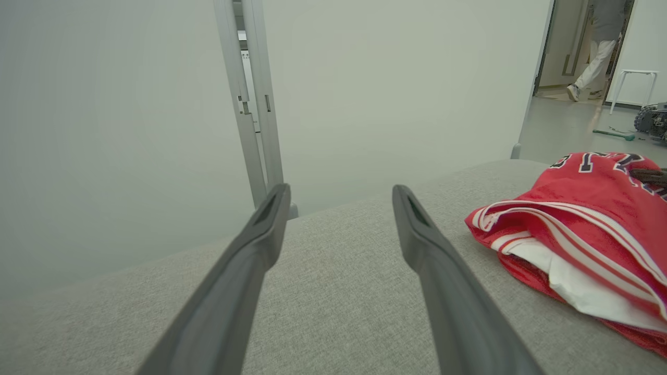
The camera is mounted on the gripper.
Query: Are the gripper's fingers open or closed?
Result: The gripper's fingers are open.
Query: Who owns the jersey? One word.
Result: Unknown
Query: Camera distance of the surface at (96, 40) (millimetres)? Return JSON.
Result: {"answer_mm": 391}
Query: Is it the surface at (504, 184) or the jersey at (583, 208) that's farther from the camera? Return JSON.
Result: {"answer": "surface at (504, 184)"}
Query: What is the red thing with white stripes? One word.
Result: Jersey
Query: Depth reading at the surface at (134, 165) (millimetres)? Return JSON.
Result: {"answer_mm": 475}
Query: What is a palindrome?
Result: A palindrome is a word or phrase that reads the same forwards and backwards.
